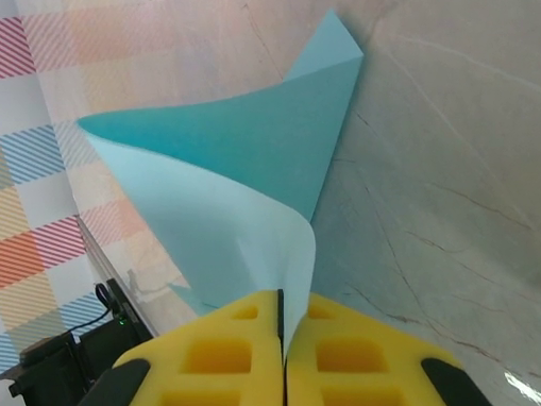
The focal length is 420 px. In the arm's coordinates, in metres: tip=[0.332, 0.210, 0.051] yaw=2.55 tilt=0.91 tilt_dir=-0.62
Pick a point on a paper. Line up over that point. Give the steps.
Paper: at (236, 163)
Going straight down, the gripper lands at: (402, 243)
Gap right in the image: about -0.031 m
Gap up in the image: about 0.023 m
Image right, in the arm's axes = (cos(yaw), sin(yaw)) = (cos(2.55), sin(2.55)) = (-0.830, 0.558)
Image up, in the arm's axes = (-sin(yaw), cos(yaw)) = (-0.558, -0.830)
Move = gap right * image right + gap up * image up = -0.031 * (-0.830, 0.558) + 0.023 * (-0.558, -0.830) = (0.013, -0.036) m
Target = tip + move = (0.332, 0.210) + (0.013, -0.036) = (0.345, 0.174) m
Distance to move = sqrt(0.013^2 + (-0.036)^2) = 0.038 m
Already lined up (within 0.02 m)? 0.038 >= 0.02, so no
